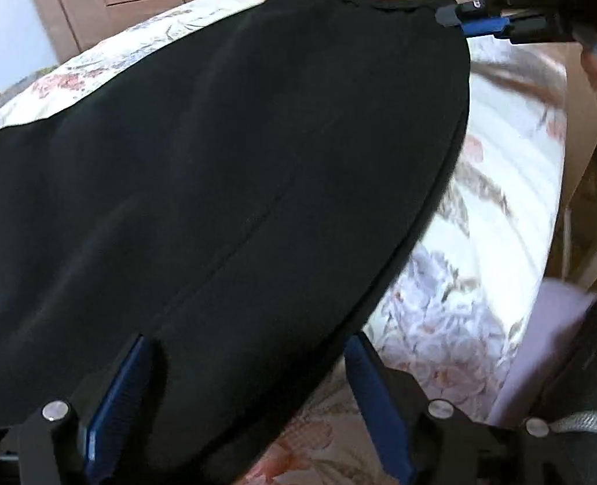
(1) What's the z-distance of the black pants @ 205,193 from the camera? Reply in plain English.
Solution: Maybe 15.6 cm.
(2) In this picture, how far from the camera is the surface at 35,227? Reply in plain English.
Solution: The surface at 35,227 sits about 15.5 cm away.
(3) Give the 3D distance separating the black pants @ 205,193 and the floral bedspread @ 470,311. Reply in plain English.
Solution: Close to 12.7 cm.
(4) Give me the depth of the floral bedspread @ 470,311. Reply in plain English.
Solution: The camera is 13.8 cm from the floral bedspread @ 470,311.
